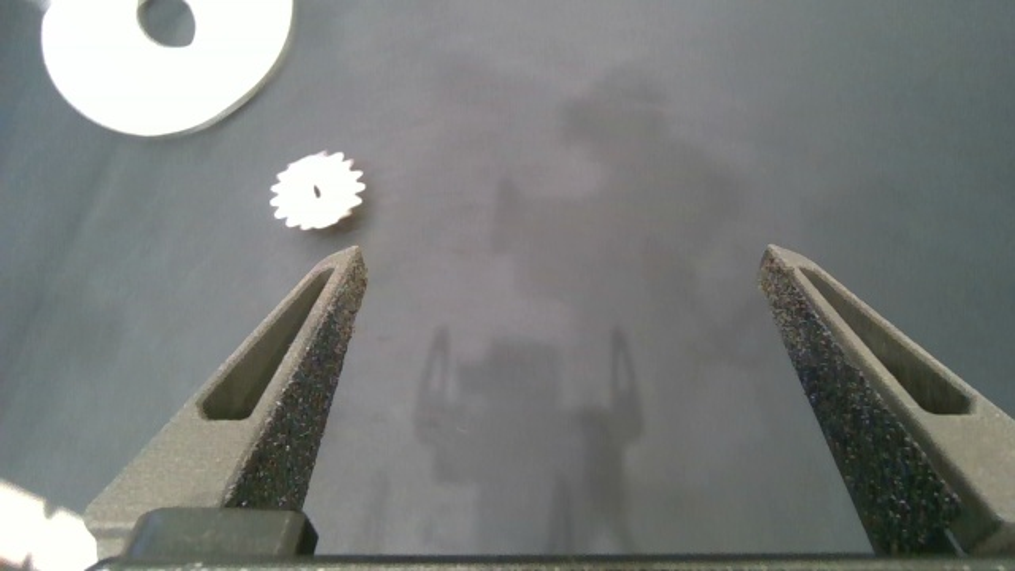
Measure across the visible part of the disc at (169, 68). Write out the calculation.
Actual size ~ 14.3 cm
Edge pixels: (45, 68), (276, 68)
Apparent size = 276 - 45 = 231 px
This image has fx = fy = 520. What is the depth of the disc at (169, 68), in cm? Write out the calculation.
Depth = focal length * actual size / apparent size = 520 * 14.3 / 231 = 32.2 cm
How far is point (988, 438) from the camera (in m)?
0.072
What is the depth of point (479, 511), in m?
0.298
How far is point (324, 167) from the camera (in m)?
0.308
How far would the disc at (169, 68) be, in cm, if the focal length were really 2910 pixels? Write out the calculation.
Depth = focal length * actual size / apparent size = 2910 * 14.3 / 231 = 180.1 cm
